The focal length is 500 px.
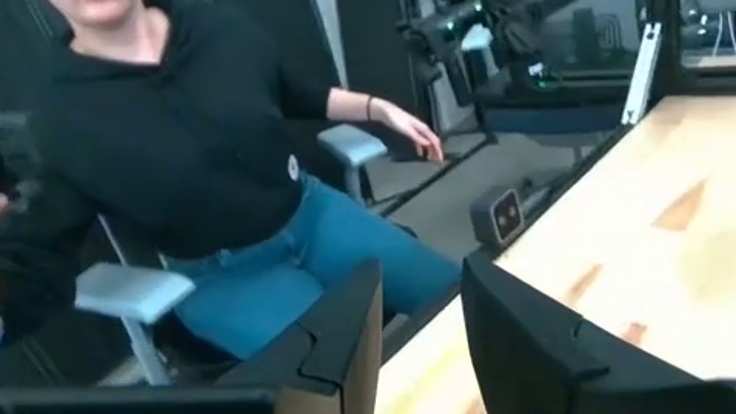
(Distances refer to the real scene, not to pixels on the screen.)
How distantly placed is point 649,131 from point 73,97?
85.1 cm

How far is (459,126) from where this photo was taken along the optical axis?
11.214 feet

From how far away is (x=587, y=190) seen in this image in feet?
1.834

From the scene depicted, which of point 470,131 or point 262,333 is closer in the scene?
point 262,333

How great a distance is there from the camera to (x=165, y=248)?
94.9cm

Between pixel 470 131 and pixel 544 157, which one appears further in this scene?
pixel 470 131

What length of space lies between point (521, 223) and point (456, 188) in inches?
86.78

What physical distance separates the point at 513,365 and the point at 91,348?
192.4 cm

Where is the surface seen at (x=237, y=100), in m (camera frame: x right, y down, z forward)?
(-0.233, -0.191, 0.898)

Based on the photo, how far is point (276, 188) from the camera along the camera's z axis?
98.0 cm

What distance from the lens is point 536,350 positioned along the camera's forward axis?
0.222ft

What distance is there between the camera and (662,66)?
2.356 feet

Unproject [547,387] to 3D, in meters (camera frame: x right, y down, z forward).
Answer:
(0.024, 0.024, 0.066)

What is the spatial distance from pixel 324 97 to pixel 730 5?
2.598 feet

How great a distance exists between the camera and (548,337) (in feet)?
0.225

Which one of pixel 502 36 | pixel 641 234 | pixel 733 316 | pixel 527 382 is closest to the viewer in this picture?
pixel 527 382

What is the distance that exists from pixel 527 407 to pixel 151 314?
85.2 cm

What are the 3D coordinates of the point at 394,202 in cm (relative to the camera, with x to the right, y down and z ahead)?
(15.1, -2.7, 275.8)

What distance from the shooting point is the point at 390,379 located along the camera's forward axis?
39.1cm

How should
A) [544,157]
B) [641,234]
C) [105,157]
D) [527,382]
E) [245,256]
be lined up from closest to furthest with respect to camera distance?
[527,382], [641,234], [105,157], [245,256], [544,157]

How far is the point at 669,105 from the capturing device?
705 millimetres

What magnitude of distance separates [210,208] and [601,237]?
2.201 ft

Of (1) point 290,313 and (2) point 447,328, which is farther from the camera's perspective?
(1) point 290,313
